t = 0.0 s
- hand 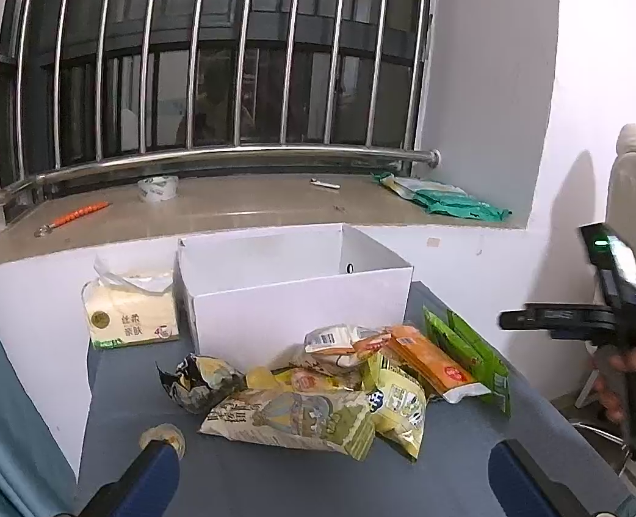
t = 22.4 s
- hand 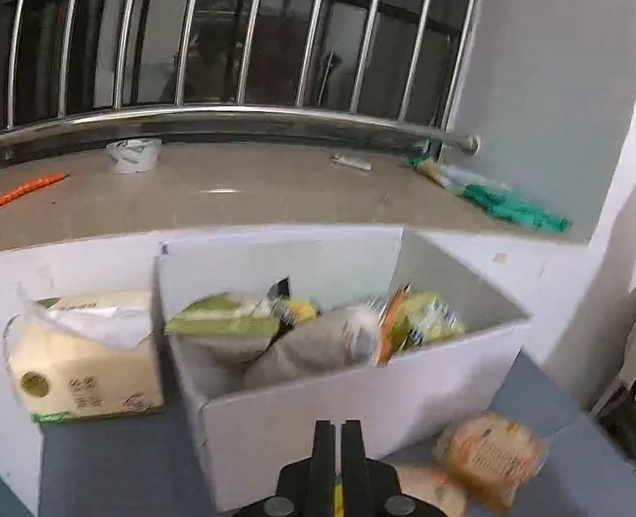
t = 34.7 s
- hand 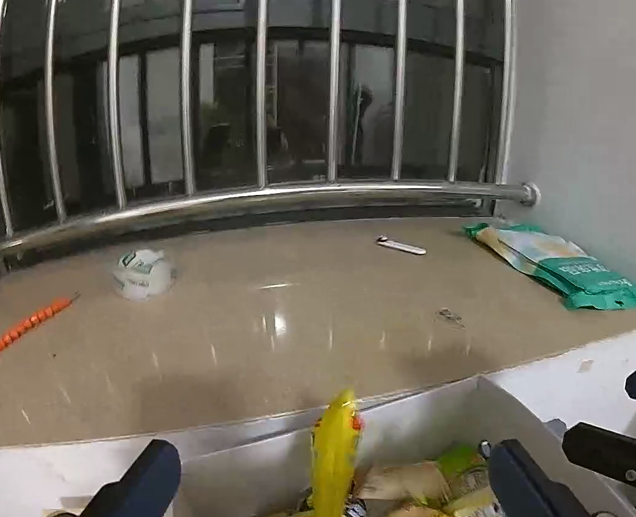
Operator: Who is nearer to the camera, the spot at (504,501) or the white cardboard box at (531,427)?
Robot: The spot at (504,501)
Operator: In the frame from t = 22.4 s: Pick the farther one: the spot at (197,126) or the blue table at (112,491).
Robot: The spot at (197,126)
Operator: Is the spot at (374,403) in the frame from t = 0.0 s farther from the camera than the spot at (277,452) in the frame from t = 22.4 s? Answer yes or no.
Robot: Yes
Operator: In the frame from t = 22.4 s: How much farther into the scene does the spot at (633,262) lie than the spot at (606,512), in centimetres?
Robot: 52.0 centimeters
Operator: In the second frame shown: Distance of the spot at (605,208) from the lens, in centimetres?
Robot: 59.4 centimeters
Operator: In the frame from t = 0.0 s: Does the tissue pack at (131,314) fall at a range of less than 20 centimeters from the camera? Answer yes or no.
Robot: No
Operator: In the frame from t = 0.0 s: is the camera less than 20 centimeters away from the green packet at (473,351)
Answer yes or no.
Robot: No
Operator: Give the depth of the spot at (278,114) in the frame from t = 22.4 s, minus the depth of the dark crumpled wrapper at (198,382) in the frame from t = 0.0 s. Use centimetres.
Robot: 41.2 centimeters
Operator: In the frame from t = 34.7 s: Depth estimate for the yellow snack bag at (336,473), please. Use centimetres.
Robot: 20.3 centimeters
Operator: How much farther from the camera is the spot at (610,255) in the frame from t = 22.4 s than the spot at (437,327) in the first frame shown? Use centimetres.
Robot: 21.7 centimeters
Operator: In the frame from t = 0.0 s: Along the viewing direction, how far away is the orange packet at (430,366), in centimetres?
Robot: 38.8 centimeters
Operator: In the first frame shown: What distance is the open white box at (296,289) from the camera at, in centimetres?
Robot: 42.6 centimeters
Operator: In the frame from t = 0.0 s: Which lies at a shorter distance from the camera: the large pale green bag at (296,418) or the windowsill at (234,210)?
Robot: The large pale green bag
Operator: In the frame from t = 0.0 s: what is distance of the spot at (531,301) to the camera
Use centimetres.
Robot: 91.2 centimeters
